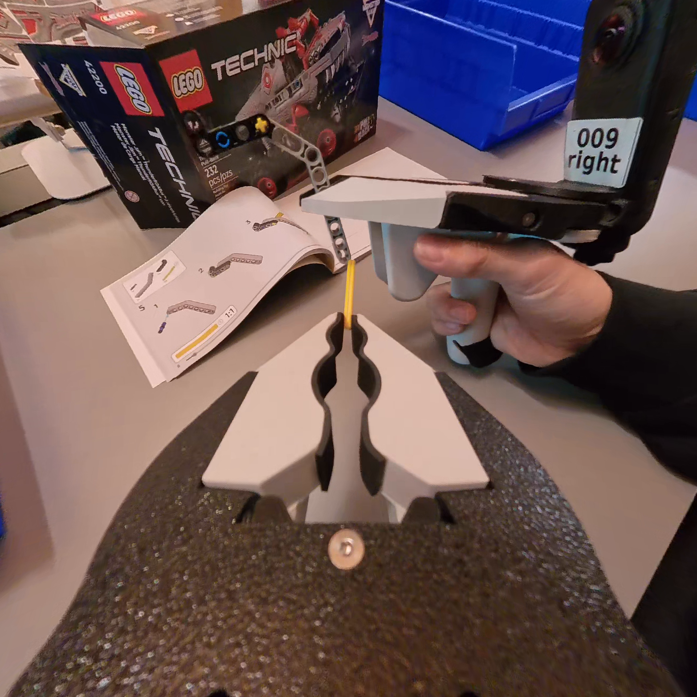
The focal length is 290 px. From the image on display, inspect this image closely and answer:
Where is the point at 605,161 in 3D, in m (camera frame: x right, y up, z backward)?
(0.136, 0.099, -0.155)

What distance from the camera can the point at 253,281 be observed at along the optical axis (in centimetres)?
24.1

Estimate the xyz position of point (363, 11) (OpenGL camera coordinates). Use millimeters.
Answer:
(14, 332, -288)

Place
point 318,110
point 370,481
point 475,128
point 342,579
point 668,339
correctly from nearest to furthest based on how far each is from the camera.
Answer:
point 342,579 → point 370,481 → point 668,339 → point 318,110 → point 475,128

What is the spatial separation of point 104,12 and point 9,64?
89 millimetres

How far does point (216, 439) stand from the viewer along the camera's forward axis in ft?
0.24

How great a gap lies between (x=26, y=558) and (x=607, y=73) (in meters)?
0.40

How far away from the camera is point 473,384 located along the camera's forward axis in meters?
0.23

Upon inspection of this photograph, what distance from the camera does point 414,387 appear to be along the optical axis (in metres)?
0.09

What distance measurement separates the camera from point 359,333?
0.12 m

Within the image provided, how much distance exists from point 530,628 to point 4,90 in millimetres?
431

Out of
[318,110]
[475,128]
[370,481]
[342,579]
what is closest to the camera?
[342,579]

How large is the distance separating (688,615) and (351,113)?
0.50m

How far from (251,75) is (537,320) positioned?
29.5 centimetres

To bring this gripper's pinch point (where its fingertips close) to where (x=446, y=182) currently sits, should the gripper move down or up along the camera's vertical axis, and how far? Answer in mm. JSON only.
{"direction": "up", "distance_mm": 78}

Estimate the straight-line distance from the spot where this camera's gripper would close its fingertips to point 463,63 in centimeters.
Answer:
38.8

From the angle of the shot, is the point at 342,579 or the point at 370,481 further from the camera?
the point at 370,481

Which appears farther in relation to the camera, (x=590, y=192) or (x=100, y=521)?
(x=100, y=521)

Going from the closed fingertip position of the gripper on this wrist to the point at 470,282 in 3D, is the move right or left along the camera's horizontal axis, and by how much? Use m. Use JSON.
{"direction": "right", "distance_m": 0.074}

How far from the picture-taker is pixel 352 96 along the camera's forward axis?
1.109 feet

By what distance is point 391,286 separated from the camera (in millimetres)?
161

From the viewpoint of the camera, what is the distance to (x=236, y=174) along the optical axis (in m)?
0.28

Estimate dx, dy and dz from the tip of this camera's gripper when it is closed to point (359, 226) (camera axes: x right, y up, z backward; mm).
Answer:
(11, 114, -156)

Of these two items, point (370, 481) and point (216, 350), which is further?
point (216, 350)

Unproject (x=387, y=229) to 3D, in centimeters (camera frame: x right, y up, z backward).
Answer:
(1.9, 5.8, -14.2)

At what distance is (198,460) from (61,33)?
1.309 feet

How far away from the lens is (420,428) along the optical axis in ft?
0.25
